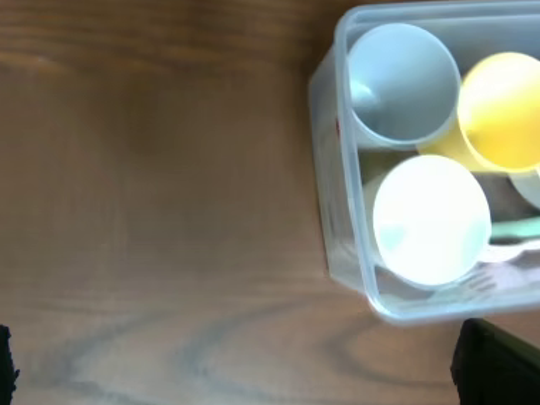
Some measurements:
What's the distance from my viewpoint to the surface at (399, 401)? Close to 369 mm.
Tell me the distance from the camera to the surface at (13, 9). Looks like 322 mm.
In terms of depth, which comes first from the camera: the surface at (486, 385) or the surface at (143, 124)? The nearer one is the surface at (486, 385).
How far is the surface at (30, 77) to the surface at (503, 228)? My estimate is 387 mm.
